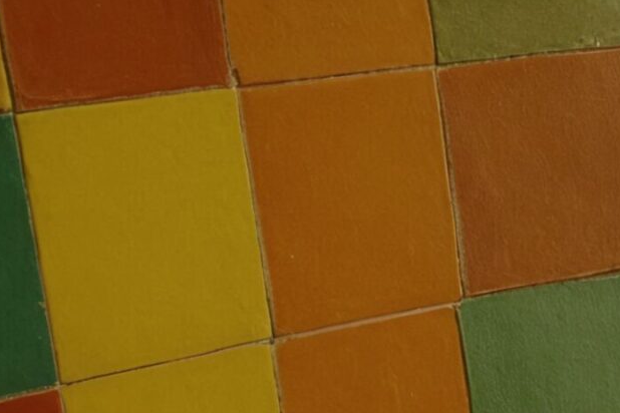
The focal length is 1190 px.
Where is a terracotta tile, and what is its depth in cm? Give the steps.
Pixel: (352, 197)
Endpoints: (338, 80), (366, 316)
Apparent span = sqrt((366 - 338)^2 + (316 - 80)^2) = 238 px
Real span: about 10.7 cm
Depth = focal length * real span / apparent span = 1190 * 10.7 / 238 = 53.5 cm
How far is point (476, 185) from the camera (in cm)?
55.5
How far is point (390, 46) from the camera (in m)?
0.538
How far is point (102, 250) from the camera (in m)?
0.506
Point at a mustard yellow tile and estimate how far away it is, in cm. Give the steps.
Pixel: (144, 230)
Endpoints: (128, 100), (162, 359)
Apparent span = sqrt((162 - 128)^2 + (359 - 100)^2) = 261 px
Real span: about 11.2 cm
Depth = focal length * real span / apparent span = 1190 * 11.2 / 261 = 51.1 cm
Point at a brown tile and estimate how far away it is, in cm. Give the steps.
Pixel: (548, 166)
Endpoints: (544, 57), (554, 279)
Apparent span = sqrt((554 - 544)^2 + (279 - 57)^2) = 222 px
Real span: about 10.5 cm
Depth = focal length * real span / apparent span = 1190 * 10.5 / 222 = 56.3 cm
